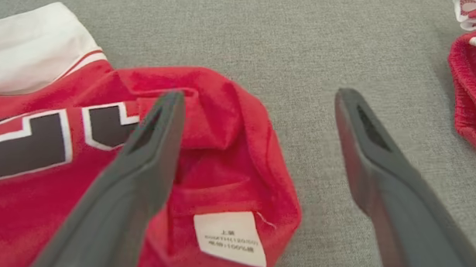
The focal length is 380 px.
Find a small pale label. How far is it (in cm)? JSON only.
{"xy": [229, 241], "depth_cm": 15.6}
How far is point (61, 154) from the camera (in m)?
0.15
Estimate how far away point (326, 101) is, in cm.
25.4
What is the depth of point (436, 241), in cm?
6.7
